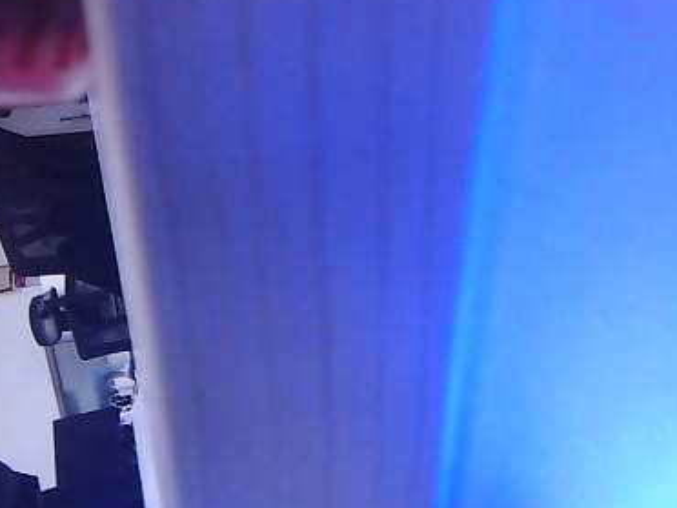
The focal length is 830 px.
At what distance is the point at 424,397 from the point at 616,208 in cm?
2.2

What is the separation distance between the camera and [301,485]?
0.068 metres

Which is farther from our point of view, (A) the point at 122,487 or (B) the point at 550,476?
(A) the point at 122,487

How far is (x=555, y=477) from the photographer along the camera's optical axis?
0.083m

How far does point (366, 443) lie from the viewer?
0.222 ft

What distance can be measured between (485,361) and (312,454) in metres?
0.017

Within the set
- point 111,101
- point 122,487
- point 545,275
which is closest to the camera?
point 111,101

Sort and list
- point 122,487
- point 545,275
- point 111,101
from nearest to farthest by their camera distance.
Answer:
1. point 111,101
2. point 545,275
3. point 122,487

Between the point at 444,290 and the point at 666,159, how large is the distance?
0.021m

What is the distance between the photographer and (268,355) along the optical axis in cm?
6.0

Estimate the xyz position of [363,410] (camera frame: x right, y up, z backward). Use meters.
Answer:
(0.002, -0.013, -0.066)

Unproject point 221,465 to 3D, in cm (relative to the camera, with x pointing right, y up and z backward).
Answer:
(-0.9, -1.6, -6.3)

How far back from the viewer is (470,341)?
69 millimetres

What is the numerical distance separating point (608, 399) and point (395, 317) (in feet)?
0.096

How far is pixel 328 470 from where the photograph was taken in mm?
68

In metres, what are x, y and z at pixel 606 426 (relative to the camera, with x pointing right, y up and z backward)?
(0.027, -0.017, -0.082)

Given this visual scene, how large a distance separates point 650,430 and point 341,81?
0.180 ft

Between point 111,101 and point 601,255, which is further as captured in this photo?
point 601,255

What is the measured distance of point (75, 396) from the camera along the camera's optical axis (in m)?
4.660

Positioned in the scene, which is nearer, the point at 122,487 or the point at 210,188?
the point at 210,188

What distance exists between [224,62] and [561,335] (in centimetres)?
4.0

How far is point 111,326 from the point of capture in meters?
3.331

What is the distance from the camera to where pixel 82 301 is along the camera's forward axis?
3387 millimetres
